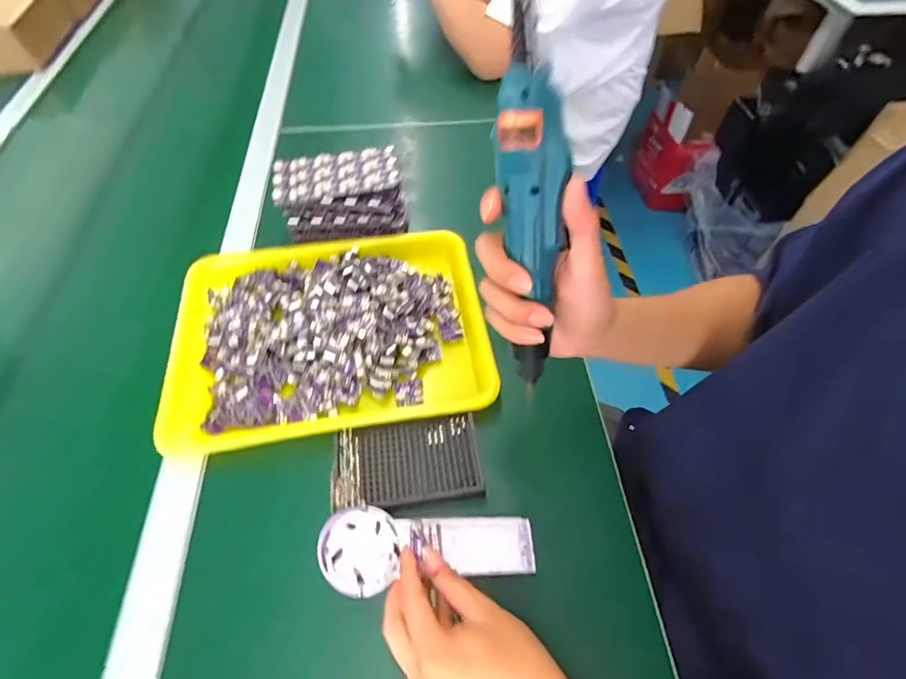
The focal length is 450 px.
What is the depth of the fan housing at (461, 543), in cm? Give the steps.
Opposite edges: (316, 558), (531, 528)
True size parallel to the image plane ≈ 17.9 cm
Size in pixels = √((531 − 316)² + (558 − 528)²) = 217 px
Distance = focal length × true size ÷ size in pixels = 450 × 17.9 ÷ 217 = 37.1 cm
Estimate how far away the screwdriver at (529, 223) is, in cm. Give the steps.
Opposite edges: (533, 67), (533, 382)
True size parallel to the image plane ≈ 20.9 cm
Size in pixels = 382 − 67 = 315 px
Distance = focal length × true size ÷ size in pixels = 450 × 20.9 ÷ 315 = 29.9 cm
